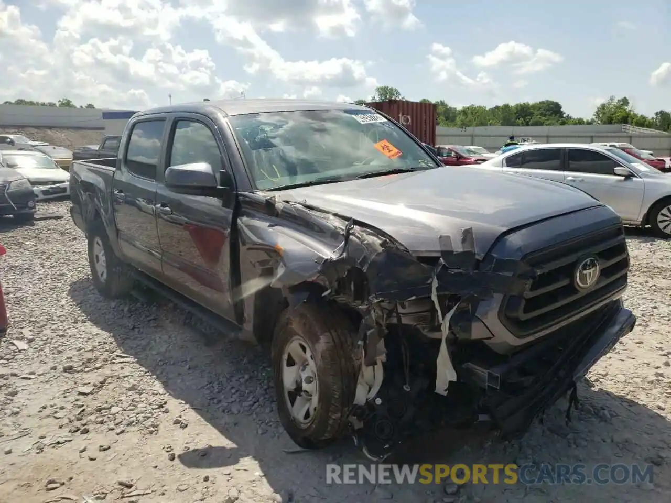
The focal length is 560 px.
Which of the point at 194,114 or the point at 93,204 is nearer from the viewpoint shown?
the point at 194,114

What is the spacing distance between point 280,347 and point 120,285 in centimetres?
330

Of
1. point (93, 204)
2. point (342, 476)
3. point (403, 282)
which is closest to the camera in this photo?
point (403, 282)

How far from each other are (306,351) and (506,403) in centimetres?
101

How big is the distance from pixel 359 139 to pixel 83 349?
2862mm

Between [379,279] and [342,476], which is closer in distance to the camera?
[379,279]

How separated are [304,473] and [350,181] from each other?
175 cm

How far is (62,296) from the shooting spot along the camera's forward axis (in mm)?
6188

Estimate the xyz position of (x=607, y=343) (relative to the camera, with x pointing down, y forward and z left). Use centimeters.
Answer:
(48, 288, -141)

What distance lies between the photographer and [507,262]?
2.38 m

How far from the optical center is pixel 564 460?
2.91 meters

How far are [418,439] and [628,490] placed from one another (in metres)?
1.02

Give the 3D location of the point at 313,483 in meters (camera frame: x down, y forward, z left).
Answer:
(1.17, 2.81, 0.11)

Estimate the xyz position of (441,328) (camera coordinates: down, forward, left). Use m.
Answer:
(0.33, 2.38, -0.45)

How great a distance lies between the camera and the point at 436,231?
8.28ft

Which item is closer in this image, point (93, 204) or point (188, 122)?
point (188, 122)

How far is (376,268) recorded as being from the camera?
236 cm

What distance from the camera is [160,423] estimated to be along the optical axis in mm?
3445

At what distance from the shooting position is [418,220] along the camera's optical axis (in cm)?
263

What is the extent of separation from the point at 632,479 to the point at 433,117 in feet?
59.4

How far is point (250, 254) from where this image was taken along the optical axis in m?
3.25

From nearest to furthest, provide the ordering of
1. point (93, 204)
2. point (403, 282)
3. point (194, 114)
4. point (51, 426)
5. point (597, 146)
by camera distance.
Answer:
1. point (403, 282)
2. point (51, 426)
3. point (194, 114)
4. point (93, 204)
5. point (597, 146)

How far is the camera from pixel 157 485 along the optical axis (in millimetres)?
2826
